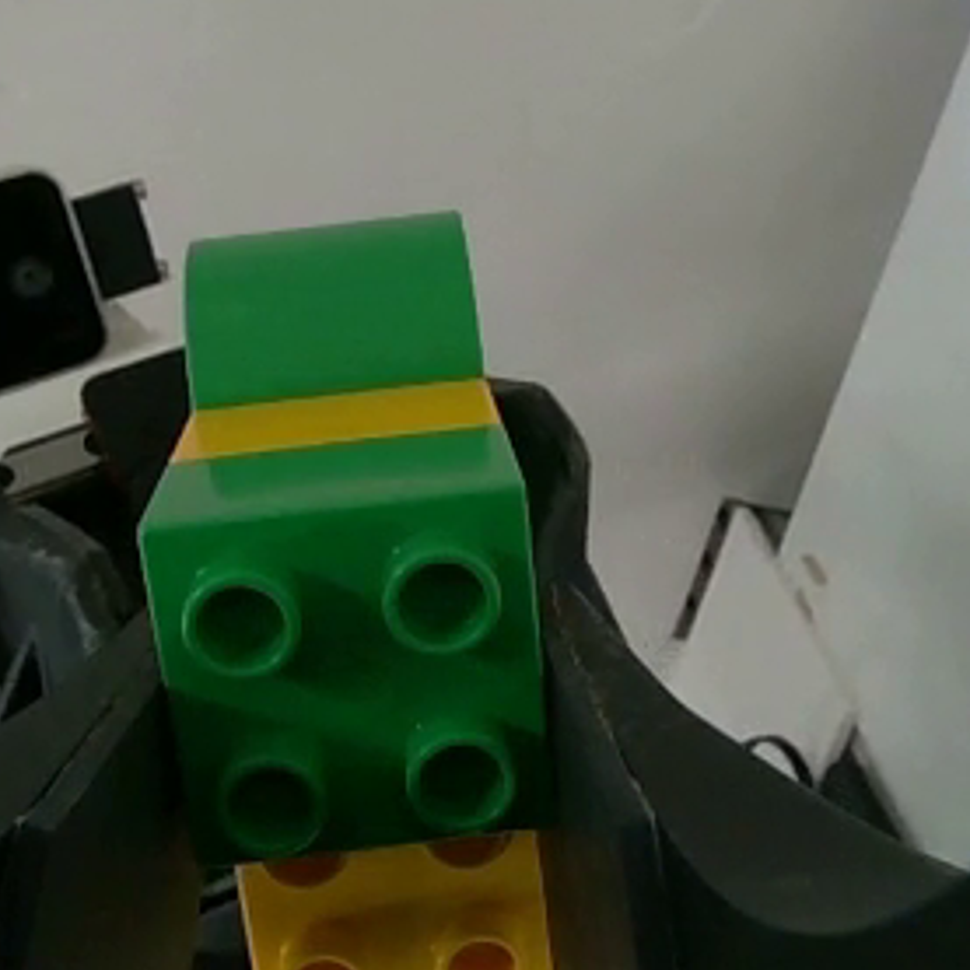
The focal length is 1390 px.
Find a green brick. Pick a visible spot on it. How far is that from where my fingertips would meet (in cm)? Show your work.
Where the fingertips would meet: at (378, 612), depth: about 14.9 cm
Green brick: at (341, 670), depth: about 11.5 cm
Ahead = object depth - fingertip depth = 11.5 - 14.9 = -3.4 cm
Right of the fingertips: about -0.2 cm
Down from the fingertips: about 0.0 cm
Straight-line distance = sqrt(ahead^2 + right^2 + down^2) = sqrt((-3.4)^2 + (-0.2)^2 + 0.0^2) = 3.4 cm
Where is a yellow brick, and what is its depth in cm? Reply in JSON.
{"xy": [393, 933], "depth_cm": 13.5}
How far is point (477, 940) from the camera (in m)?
0.135
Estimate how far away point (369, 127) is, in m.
0.673
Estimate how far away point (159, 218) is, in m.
0.688
